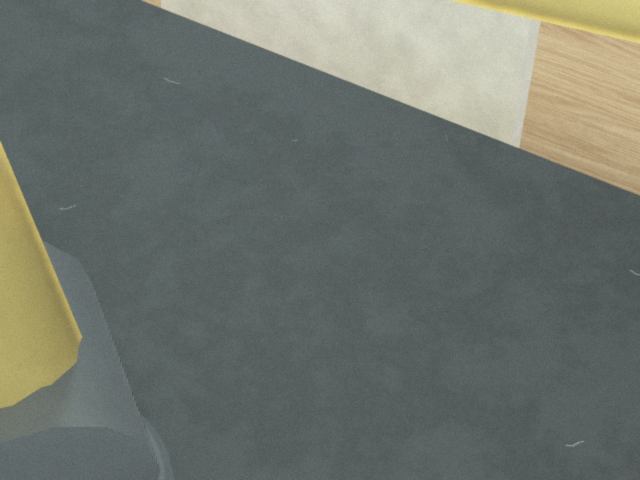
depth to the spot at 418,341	29.0 inches
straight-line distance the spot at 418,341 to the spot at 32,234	11.4 inches
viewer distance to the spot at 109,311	29.4 inches
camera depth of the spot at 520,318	29.5 inches
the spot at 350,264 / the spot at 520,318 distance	4.0 inches
